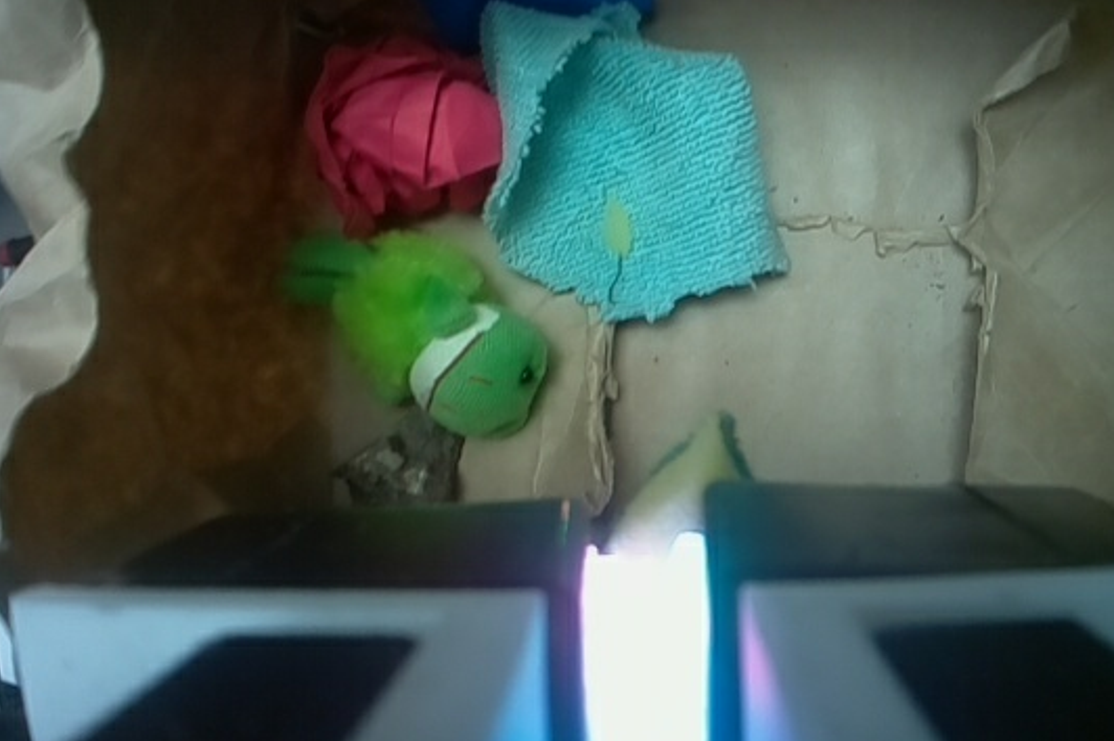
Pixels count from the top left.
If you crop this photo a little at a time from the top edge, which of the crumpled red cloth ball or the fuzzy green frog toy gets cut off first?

the crumpled red cloth ball

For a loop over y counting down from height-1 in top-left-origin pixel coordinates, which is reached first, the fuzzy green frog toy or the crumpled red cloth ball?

the fuzzy green frog toy

